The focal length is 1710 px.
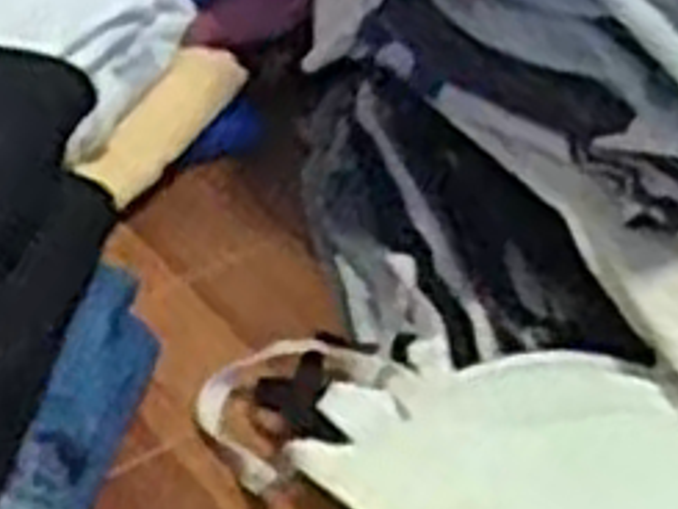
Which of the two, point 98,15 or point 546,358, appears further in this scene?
point 98,15

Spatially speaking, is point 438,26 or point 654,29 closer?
point 654,29

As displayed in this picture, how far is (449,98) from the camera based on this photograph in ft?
2.397

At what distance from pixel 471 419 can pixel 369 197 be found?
169 mm

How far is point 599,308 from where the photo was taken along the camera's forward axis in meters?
0.688

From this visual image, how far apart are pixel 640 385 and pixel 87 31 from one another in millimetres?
312

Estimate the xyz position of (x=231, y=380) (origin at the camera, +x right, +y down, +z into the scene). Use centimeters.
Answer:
(-4.5, 5.3, 72.0)

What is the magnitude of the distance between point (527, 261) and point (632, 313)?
0.061 m

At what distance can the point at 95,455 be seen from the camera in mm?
644

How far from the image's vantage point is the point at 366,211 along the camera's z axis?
31.06 inches

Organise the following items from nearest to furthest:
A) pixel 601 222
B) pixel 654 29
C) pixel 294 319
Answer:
1. pixel 654 29
2. pixel 601 222
3. pixel 294 319

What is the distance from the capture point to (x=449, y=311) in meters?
0.740

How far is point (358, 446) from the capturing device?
636mm

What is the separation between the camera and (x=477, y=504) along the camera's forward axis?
24.52 inches

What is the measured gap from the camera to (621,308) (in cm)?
67.8

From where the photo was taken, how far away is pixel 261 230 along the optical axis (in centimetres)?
81.7

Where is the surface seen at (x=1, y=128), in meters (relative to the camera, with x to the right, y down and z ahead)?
(-0.129, -0.049, 0.650)

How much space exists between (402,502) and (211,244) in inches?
9.01

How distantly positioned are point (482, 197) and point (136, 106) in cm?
17.9

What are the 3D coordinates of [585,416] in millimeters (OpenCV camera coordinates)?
(92, 61, 659)

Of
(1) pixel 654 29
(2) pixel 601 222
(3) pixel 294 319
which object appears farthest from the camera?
(3) pixel 294 319

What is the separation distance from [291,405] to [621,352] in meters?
0.136
